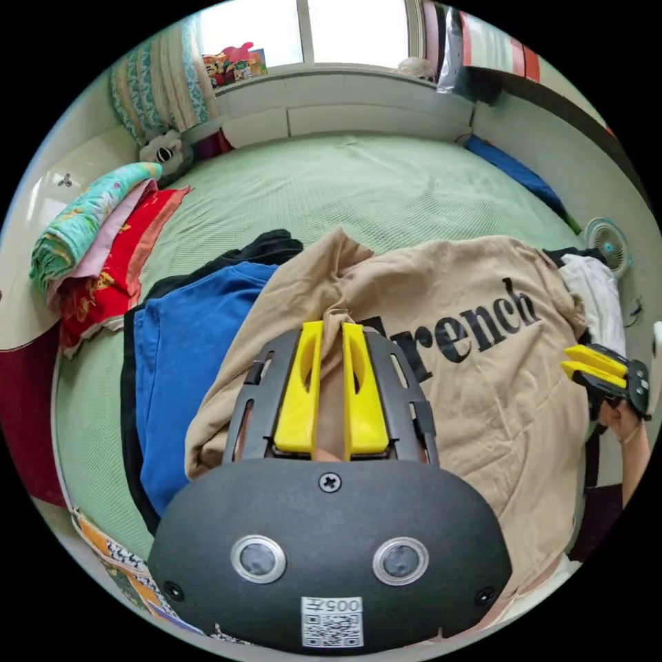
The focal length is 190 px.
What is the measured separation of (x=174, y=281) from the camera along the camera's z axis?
0.208 metres

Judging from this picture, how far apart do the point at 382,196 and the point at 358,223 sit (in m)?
0.139

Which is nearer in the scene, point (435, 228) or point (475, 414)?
point (475, 414)

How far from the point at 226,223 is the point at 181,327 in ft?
1.069

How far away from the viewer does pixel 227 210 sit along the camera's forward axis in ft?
1.250

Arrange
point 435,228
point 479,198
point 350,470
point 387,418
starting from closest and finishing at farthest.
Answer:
point 350,470 → point 387,418 → point 435,228 → point 479,198

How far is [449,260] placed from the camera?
25.4 cm

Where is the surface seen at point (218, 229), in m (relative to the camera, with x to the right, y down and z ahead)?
(-0.251, -0.234, 0.347)

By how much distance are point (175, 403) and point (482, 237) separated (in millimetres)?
518

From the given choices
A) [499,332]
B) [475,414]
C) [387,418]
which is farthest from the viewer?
[499,332]

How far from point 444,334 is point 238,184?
684 millimetres

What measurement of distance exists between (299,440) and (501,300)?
0.350 meters

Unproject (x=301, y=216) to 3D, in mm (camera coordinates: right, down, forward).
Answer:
(-58, -225, 326)

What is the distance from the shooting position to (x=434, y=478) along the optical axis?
45 mm

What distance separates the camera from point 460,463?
16.2cm

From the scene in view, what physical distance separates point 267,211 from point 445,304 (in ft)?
1.271

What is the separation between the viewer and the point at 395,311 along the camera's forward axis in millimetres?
222

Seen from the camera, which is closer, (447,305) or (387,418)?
(387,418)

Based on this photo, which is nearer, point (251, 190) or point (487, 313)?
point (487, 313)

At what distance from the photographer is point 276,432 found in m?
0.065

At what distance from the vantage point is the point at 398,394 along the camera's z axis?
7.9cm

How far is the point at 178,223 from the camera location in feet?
1.290

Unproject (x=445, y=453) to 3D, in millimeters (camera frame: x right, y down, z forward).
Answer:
(125, 131, 169)
